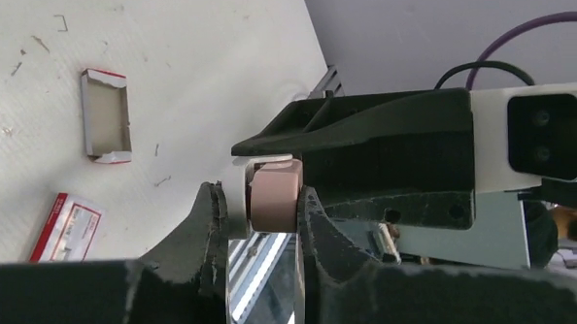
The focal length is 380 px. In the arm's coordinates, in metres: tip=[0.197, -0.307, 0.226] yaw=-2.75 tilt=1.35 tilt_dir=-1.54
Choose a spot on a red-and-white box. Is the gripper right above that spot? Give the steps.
Red-and-white box: at (68, 232)
Spot straight below the gripper: (16, 213)
Error right in the image ≈ 0.031 m
Error up in the image ≈ -0.013 m
Image right, in the arm's axes = (cos(yaw), sin(yaw)) = (cos(-2.75), sin(-2.75)) = (-0.924, -0.382)
Image up, in the arm's axes = (-sin(yaw), cos(yaw)) = (0.382, -0.924)
Move = error right × image right + error up × image up = 0.031 × (-0.924, -0.382) + (-0.013) × (0.382, -0.924) = (-0.034, 0.000) m
Goal = tip + move = (0.197, -0.307) + (-0.034, 0.000) = (0.163, -0.307) m
Length of the move = √((-0.034)² + 0.000²) = 0.034 m
Lined up (within 0.02 m)? 0.034 ≥ 0.02, so no
